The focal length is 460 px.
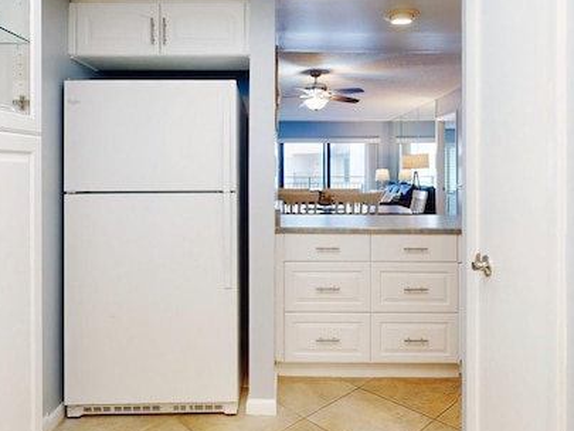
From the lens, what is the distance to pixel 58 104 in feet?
7.32

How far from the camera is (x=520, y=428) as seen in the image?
4.16 feet

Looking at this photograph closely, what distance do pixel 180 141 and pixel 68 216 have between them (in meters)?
0.66

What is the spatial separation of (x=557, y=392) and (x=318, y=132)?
10061 mm

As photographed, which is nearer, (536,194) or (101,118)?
(536,194)

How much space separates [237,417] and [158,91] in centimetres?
167

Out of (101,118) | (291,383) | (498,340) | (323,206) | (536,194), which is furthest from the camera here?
(323,206)

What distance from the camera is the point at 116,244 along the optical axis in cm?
228

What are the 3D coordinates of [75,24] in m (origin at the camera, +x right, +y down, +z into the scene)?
(-1.11, -1.00, 2.30)

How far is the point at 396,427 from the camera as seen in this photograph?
2.32m

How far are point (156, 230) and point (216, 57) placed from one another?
950 mm

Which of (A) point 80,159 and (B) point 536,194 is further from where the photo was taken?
(A) point 80,159

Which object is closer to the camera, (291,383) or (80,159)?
(80,159)

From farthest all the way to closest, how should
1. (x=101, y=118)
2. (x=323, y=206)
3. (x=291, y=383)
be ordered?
1. (x=323, y=206)
2. (x=291, y=383)
3. (x=101, y=118)

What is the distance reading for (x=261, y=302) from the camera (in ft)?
7.89

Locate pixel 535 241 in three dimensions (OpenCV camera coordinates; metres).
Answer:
(0.61, 0.06, 1.14)

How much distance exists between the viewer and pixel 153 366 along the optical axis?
7.76ft

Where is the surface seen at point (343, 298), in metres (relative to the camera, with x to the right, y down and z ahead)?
(0.33, 0.48, 2.76)

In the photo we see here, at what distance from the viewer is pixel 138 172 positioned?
2.23 metres

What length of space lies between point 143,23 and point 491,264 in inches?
78.3

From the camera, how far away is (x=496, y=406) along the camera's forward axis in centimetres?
143

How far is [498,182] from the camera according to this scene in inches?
53.6

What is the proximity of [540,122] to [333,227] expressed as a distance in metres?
1.73
